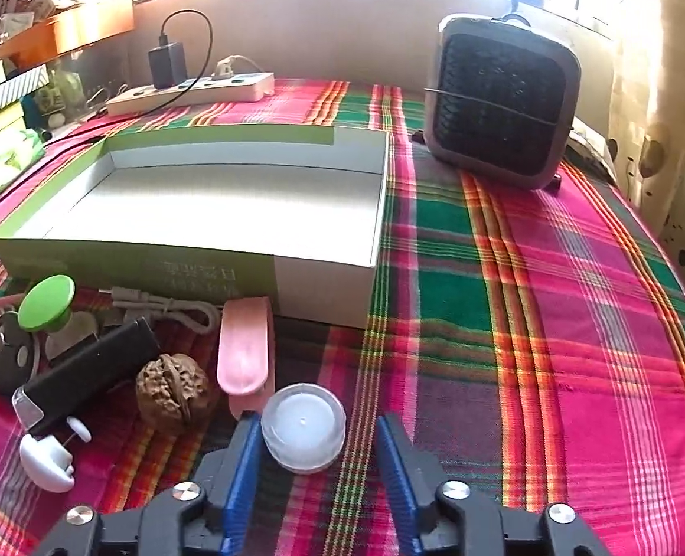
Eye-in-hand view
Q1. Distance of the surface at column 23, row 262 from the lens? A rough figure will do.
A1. around 159 mm

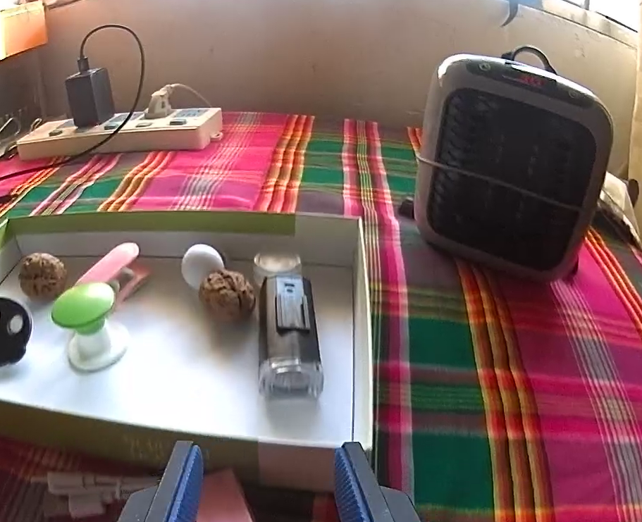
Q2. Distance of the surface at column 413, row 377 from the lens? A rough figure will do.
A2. around 202 mm

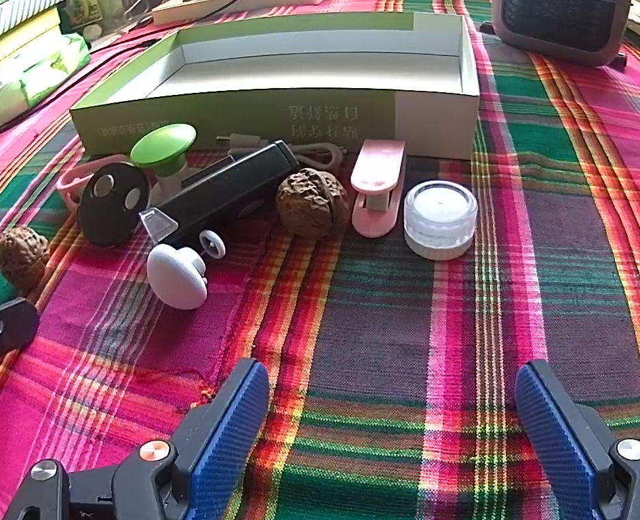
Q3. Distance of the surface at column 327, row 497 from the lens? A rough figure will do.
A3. around 99 mm

